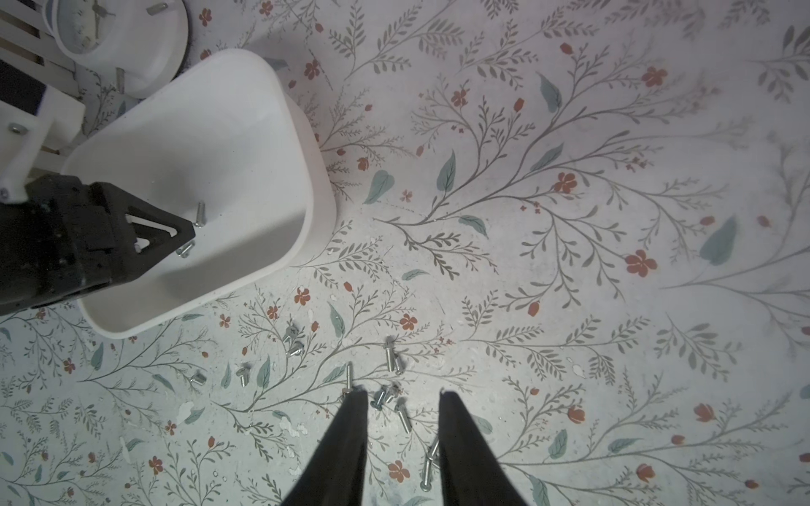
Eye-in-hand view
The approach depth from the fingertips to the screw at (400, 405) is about 10 cm.
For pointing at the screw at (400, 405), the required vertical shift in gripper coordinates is down.
